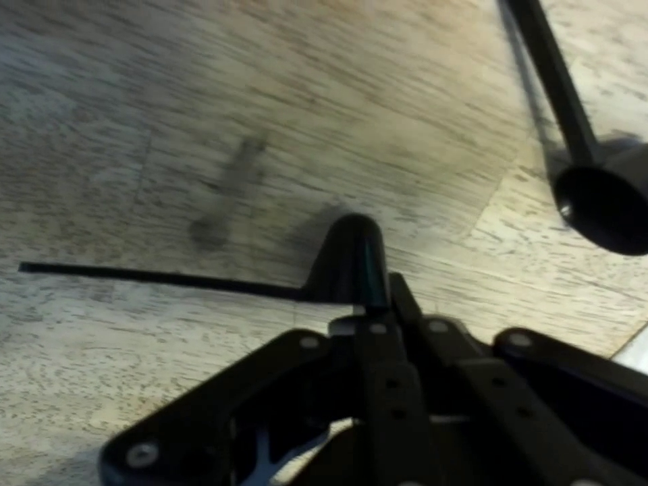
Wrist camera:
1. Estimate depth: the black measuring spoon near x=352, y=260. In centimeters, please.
The camera is 15.1 cm from the black measuring spoon near x=352, y=260.
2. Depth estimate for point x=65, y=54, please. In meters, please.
It's 0.124 m away.
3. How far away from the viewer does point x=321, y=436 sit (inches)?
Depth: 4.8 in.
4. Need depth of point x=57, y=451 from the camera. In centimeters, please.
I'd say 18.7 cm.
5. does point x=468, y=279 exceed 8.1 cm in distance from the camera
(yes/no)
Yes
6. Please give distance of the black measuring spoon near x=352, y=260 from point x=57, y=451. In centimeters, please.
approx 14.0 cm
